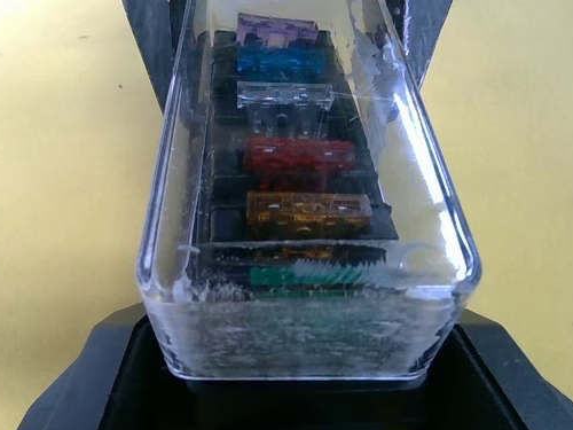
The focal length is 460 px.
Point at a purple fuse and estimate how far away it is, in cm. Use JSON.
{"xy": [260, 31], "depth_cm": 9.2}
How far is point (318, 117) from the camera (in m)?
0.080
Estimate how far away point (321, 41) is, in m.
0.090
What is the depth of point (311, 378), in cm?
7.0
